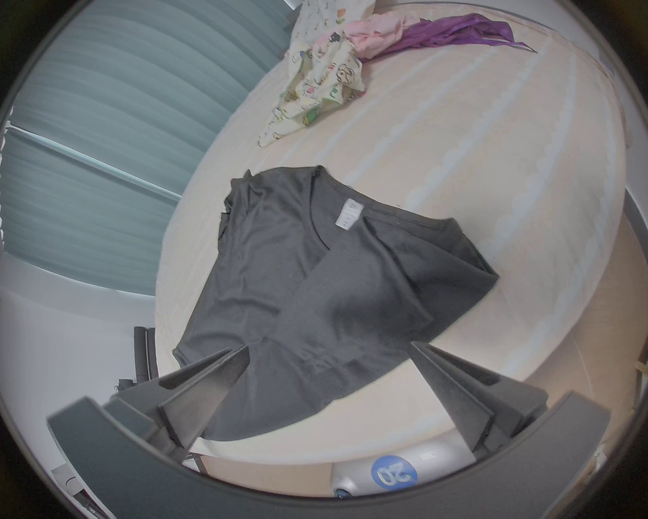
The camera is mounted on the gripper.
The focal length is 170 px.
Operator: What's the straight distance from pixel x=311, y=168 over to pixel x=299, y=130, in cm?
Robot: My estimate is 13.7 centimetres.
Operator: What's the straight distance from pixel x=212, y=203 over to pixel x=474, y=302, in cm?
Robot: My estimate is 59.8 centimetres.
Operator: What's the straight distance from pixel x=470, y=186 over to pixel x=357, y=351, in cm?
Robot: My estimate is 17.5 centimetres.
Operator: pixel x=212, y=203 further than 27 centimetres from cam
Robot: yes
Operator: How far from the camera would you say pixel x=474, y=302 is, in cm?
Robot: Roughly 9.9 centimetres.
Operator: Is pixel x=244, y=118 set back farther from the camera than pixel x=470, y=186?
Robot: yes
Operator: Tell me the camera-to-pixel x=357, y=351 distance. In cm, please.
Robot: It's roughly 13.7 centimetres from the lens.
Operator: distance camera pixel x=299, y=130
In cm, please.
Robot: Looks like 28.3 centimetres.
